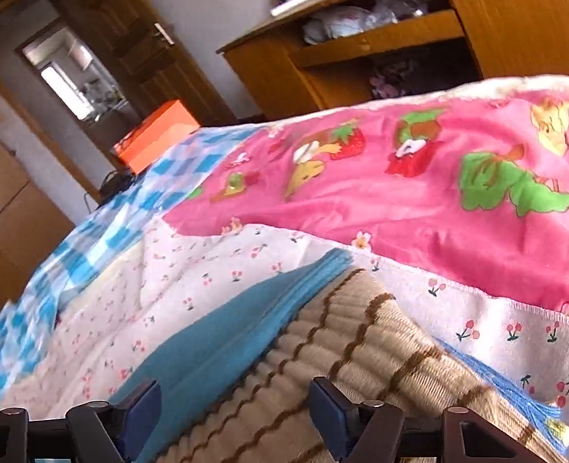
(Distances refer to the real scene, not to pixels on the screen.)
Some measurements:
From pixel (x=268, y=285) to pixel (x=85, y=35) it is 3116 millimetres.
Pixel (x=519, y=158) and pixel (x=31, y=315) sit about 920 millimetres from each other.
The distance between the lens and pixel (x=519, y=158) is 278 millimetres.
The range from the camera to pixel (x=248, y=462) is 141 millimetres.
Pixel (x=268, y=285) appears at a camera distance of 277 millimetres.
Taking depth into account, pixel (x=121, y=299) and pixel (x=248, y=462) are 456 millimetres apart.
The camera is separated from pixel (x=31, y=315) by 728 millimetres.
